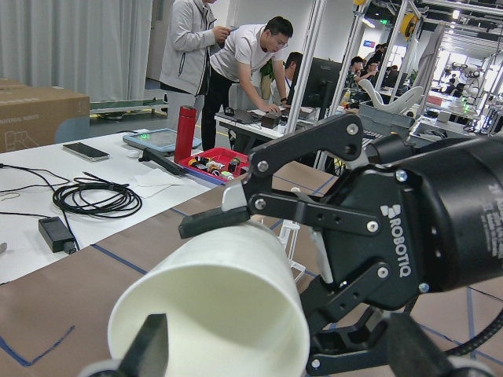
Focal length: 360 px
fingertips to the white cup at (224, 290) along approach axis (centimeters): 2.0
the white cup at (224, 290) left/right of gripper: left
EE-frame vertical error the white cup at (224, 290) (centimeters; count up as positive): 0.6
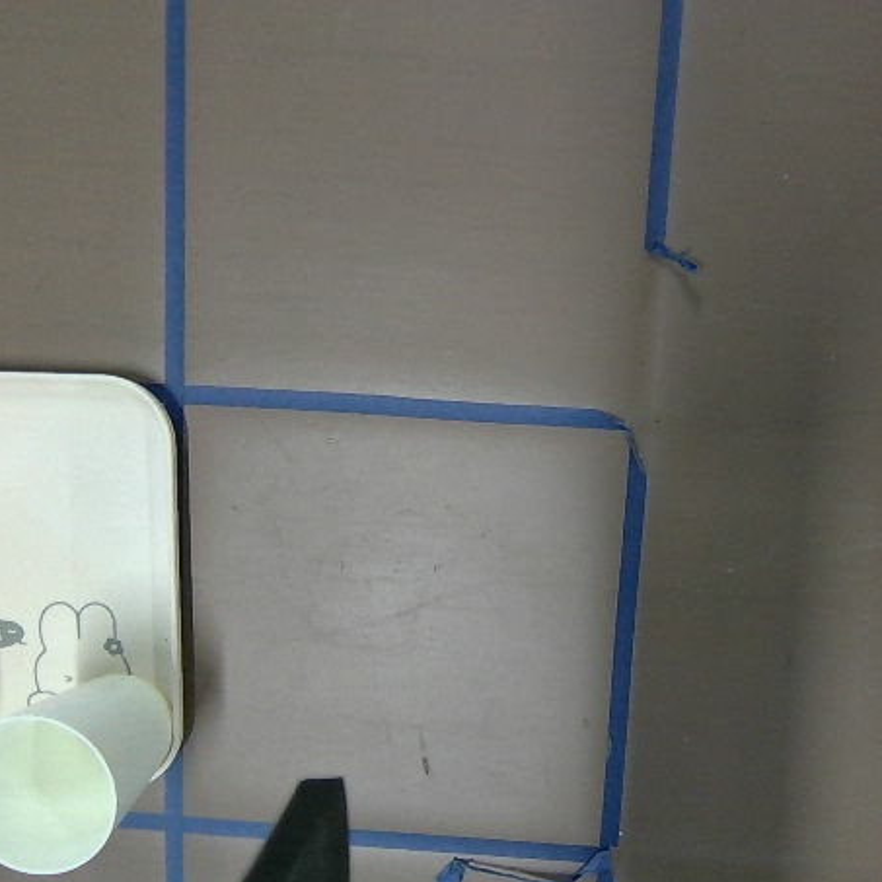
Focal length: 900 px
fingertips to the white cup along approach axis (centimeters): 28.9
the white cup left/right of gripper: left
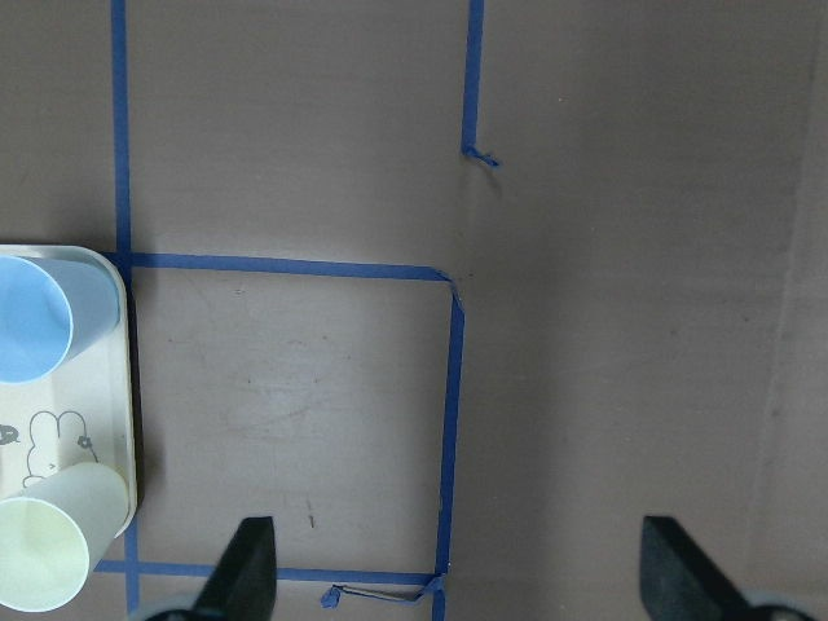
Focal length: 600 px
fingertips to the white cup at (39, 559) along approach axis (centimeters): 24.1
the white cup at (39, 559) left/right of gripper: left
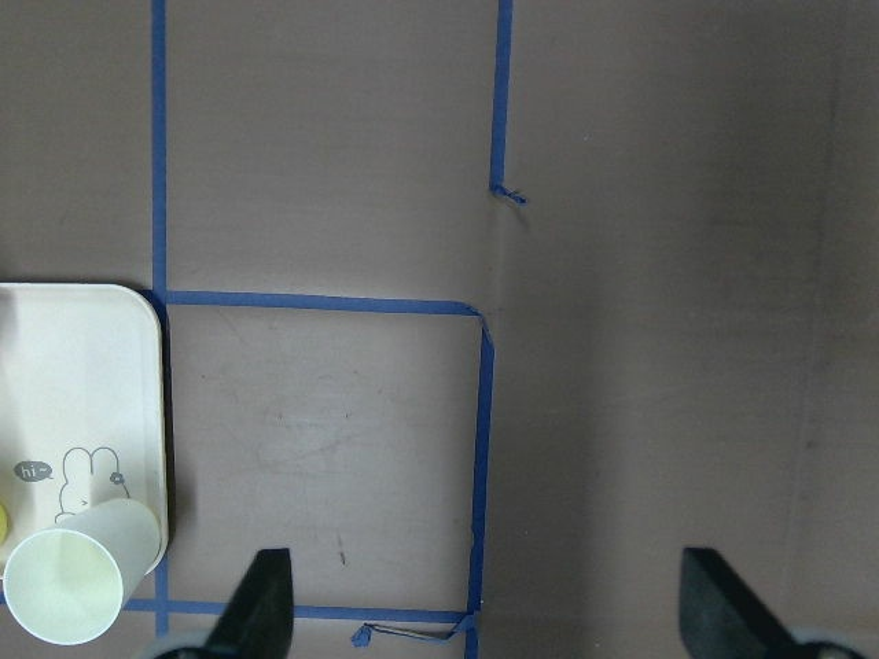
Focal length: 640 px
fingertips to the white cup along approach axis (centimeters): 28.1
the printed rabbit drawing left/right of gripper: left
